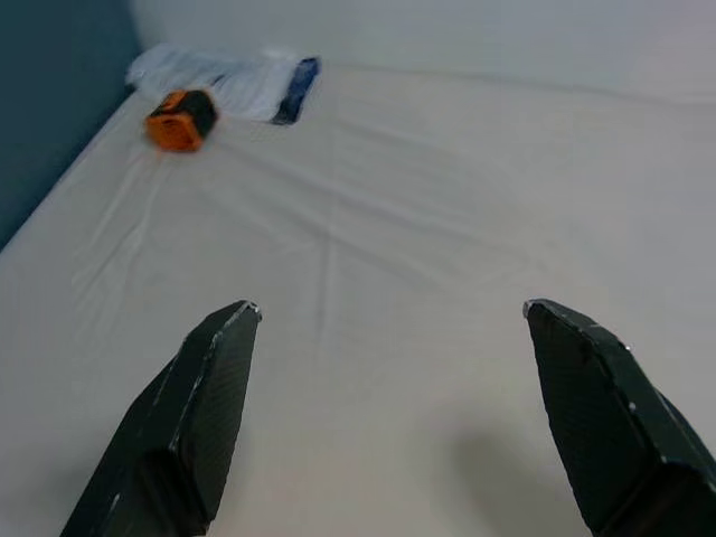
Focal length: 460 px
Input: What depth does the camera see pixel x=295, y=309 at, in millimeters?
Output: About 457 millimeters.
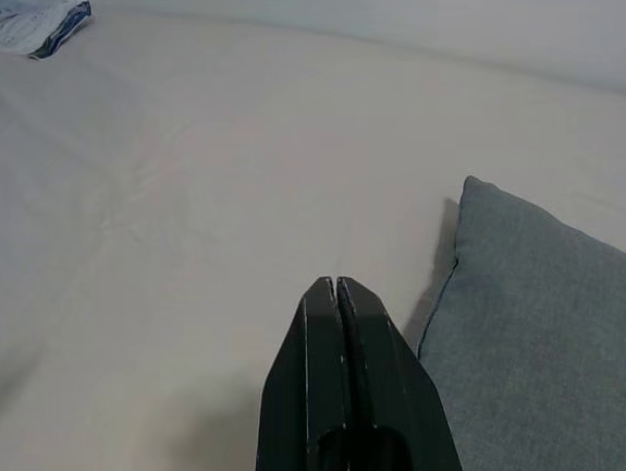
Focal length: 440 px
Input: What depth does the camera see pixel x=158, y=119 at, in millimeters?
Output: About 596 millimeters.
